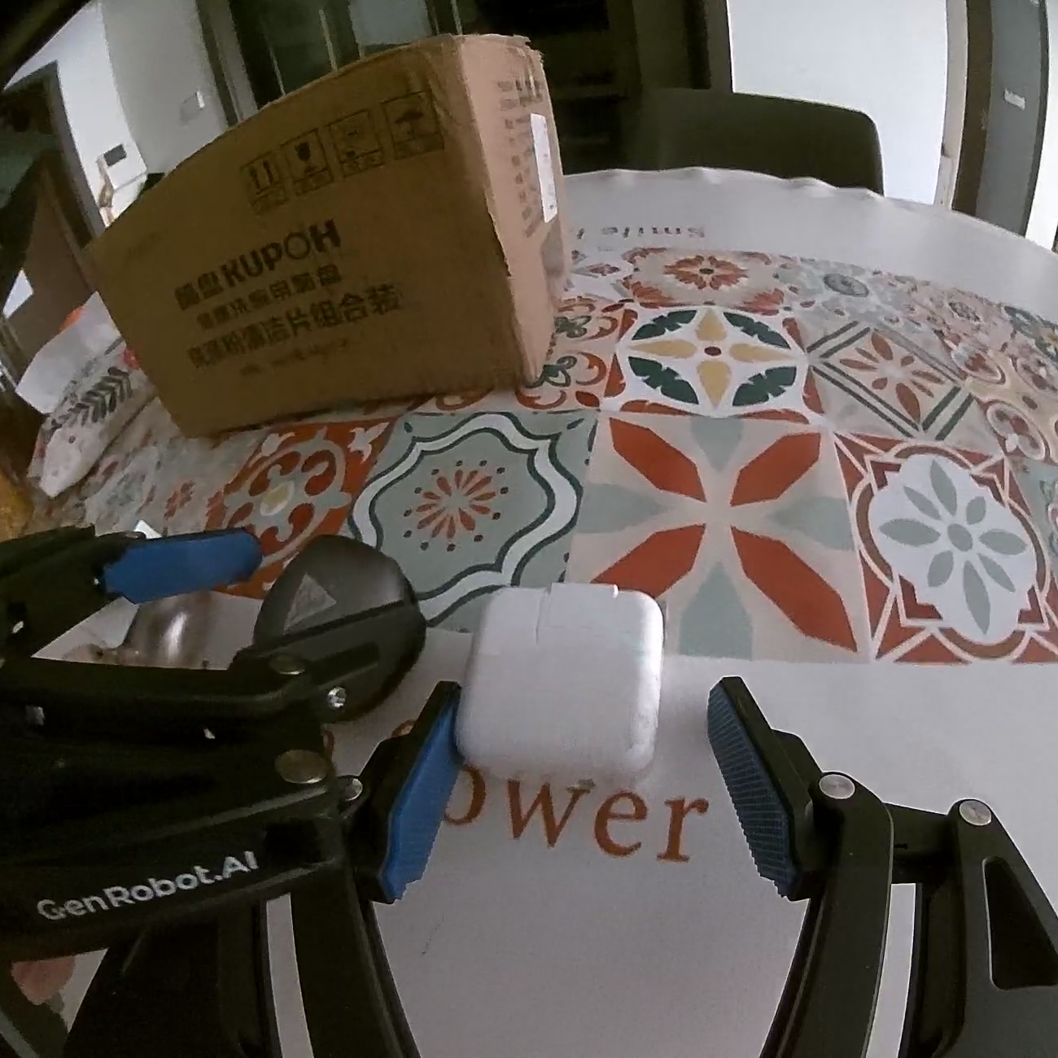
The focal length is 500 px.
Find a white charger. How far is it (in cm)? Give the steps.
Position in the image: (564, 676)
Endpoints: (464, 675), (661, 689)
Apparent size = √((661 − 464)² + (689 − 675)²) = 197 px
Physical size ≈ 4.3 cm
Depth = focal length × physical size ÷ apparent size = 500 × 4.3 ÷ 197 = 10.9 cm
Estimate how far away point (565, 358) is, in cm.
22.1
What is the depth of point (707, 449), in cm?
17.6
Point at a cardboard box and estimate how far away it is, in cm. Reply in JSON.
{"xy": [352, 286], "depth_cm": 16.0}
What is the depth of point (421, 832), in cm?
7.7
